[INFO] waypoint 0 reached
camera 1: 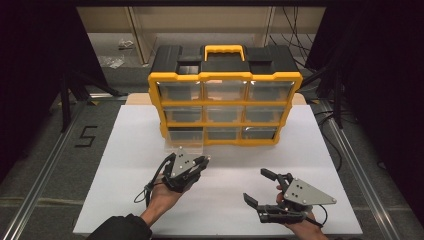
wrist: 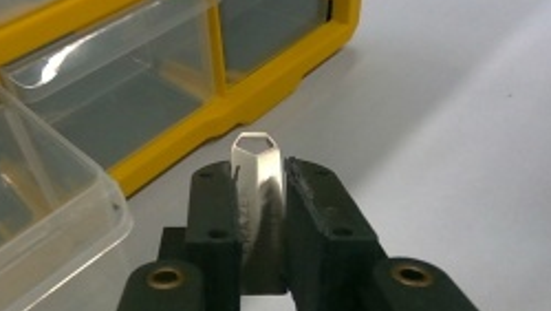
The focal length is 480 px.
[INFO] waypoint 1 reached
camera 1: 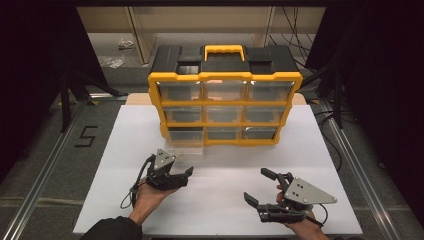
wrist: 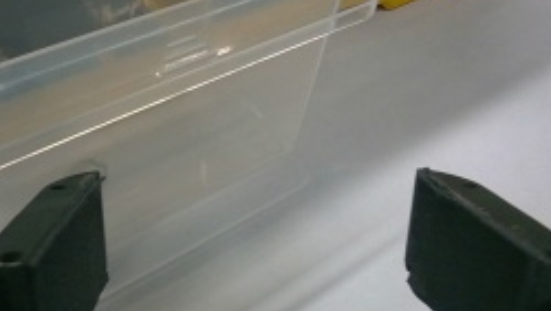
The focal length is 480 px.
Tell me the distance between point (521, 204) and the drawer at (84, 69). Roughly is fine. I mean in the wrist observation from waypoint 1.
Looks like 19 cm.
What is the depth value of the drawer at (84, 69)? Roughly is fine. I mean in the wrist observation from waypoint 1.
I'd estimate 9 cm.
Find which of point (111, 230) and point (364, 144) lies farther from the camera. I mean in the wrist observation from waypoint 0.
Point (364, 144), it's more distant.
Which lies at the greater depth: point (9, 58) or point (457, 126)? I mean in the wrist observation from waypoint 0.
It's point (457, 126).
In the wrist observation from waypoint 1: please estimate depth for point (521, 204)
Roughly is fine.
The depth is 21 cm.
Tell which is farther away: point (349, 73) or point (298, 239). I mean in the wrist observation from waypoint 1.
Looks like point (349, 73).
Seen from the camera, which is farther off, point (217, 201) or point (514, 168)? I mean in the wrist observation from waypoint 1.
Point (514, 168) is further.
